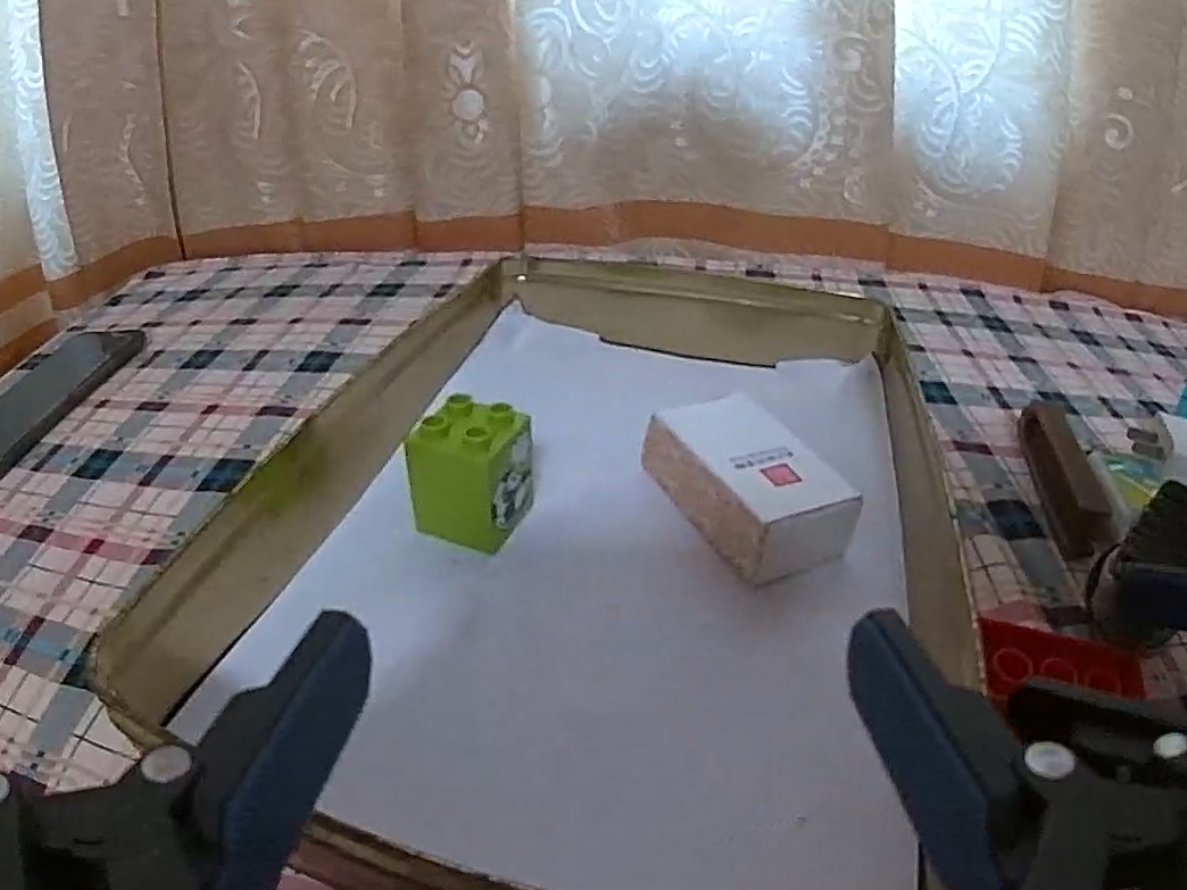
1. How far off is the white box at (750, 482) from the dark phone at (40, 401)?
~38.4 cm
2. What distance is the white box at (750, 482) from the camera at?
22.2 cm or so.
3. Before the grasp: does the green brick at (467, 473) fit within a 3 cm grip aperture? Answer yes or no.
no
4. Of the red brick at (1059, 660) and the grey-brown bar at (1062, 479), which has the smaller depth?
The red brick is closer.
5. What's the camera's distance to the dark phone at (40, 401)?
Roughly 30.4 cm.
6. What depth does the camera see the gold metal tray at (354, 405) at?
The depth is 23.5 cm.
